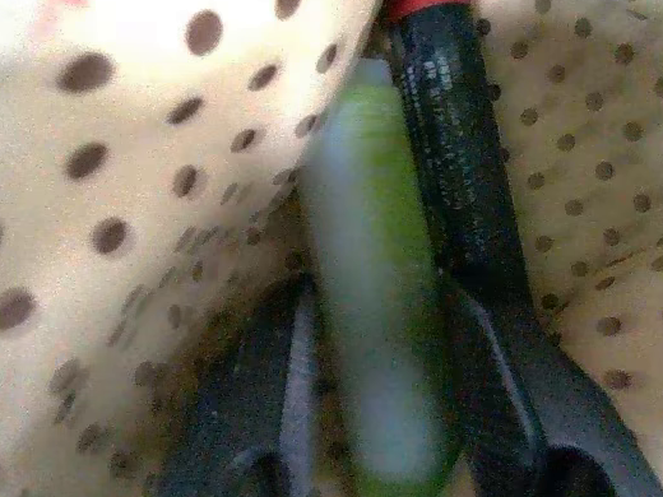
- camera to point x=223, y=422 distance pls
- 6.3 cm
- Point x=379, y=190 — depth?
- 8.5 cm
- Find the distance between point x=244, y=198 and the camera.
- 8.4 cm
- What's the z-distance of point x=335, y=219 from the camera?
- 8.5 cm
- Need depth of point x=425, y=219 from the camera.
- 9.3 cm
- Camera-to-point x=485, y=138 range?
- 9.0 cm
